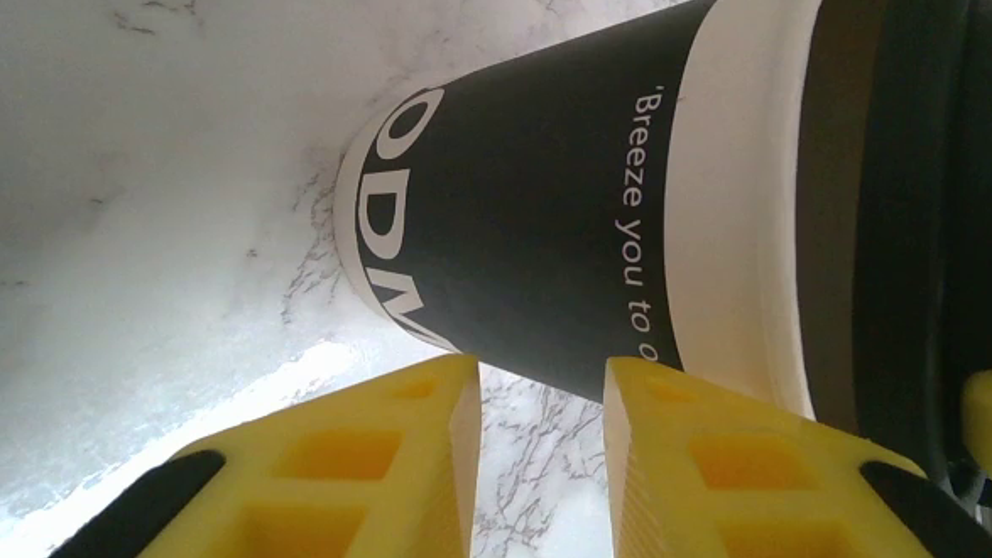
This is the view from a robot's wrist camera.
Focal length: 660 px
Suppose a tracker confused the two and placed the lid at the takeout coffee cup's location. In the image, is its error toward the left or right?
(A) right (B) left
B

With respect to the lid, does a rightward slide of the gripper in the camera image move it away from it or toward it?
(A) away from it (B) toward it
B

